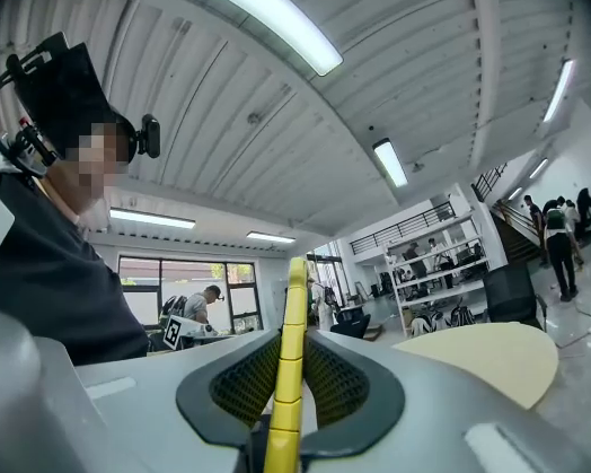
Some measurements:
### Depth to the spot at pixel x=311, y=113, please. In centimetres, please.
About 150.6cm.

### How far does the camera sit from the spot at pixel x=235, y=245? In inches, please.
About 174.5in.

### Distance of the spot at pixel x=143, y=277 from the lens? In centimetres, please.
About 285.2cm.

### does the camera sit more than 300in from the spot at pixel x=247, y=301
No.

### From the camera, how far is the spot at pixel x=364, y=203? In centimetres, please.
About 360.1cm.

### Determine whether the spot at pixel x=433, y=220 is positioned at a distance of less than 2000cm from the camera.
Yes.

